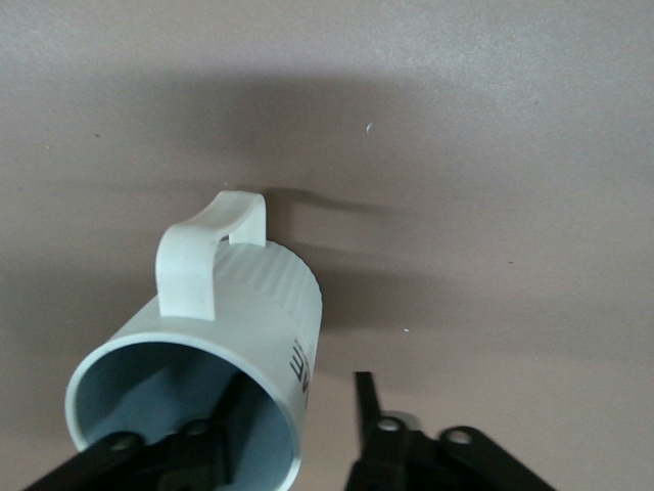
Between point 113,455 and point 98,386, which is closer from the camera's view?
point 113,455

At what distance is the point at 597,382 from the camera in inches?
8.51

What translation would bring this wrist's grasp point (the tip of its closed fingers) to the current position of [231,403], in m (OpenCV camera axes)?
(-0.022, -0.007, -0.031)

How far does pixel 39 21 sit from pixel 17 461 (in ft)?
0.997

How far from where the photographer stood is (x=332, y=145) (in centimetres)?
18.4

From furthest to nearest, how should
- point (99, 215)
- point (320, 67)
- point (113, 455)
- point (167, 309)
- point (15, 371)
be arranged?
point (15, 371)
point (99, 215)
point (320, 67)
point (167, 309)
point (113, 455)

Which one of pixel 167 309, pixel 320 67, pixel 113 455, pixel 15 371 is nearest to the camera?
pixel 113 455

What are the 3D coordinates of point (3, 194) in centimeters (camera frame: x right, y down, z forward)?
(-17.6, -2.8, 21.1)

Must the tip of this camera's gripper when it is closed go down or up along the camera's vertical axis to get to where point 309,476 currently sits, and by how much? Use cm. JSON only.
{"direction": "down", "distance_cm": 9.6}

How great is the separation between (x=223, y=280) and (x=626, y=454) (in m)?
0.256

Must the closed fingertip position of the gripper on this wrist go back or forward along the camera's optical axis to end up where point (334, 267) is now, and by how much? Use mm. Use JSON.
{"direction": "forward", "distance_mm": 43}

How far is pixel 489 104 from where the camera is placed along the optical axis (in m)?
0.170

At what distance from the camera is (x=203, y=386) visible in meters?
0.196

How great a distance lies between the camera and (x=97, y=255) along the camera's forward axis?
0.719 feet

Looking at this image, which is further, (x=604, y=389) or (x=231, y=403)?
(x=604, y=389)

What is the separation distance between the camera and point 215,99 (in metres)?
0.181

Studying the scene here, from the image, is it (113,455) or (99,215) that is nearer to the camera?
(113,455)

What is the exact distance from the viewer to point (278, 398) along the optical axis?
0.124 meters

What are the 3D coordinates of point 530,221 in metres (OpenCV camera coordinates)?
(0.096, -0.012, 0.187)

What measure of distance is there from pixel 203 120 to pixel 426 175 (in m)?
0.108

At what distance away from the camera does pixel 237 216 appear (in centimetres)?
15.3

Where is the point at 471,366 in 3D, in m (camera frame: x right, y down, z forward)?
(0.080, 0.067, 0.221)

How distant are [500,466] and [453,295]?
117 millimetres

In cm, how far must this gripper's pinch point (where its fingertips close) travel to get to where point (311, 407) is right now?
9.0

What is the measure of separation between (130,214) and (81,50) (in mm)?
78

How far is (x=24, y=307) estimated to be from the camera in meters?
0.239

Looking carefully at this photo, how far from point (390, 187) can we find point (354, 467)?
0.128 m
